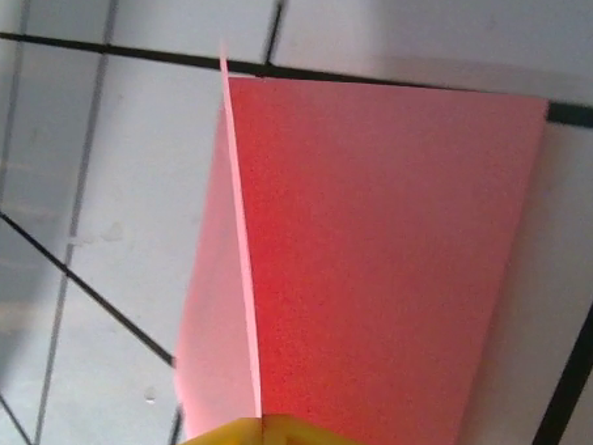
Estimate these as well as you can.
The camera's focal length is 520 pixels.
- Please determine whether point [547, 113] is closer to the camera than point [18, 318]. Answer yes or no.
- Yes
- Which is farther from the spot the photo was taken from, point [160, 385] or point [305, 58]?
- It would be point [160, 385].
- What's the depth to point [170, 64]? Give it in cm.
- 18.4 centimetres from the camera.
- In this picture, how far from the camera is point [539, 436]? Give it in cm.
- Depth: 9.9 centimetres.
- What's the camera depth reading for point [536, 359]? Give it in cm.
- About 10.0 centimetres.
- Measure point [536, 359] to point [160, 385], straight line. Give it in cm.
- Straight line: 12.6 centimetres.
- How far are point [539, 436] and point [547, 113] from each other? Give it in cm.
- They're about 6.1 centimetres apart.
